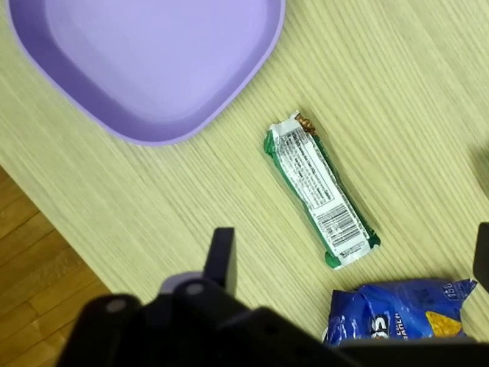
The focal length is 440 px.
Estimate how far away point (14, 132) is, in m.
0.38
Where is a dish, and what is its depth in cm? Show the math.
Location: (165, 57)
Opposite edges: (32, 62), (264, 62)
Apparent size = 264 - 32 = 232 px
Actual size ≈ 17.6 cm
Depth = focal length * actual size / apparent size = 440 * 17.6 / 232 = 33.4 cm
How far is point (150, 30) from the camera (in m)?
0.35
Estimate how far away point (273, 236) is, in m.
0.40
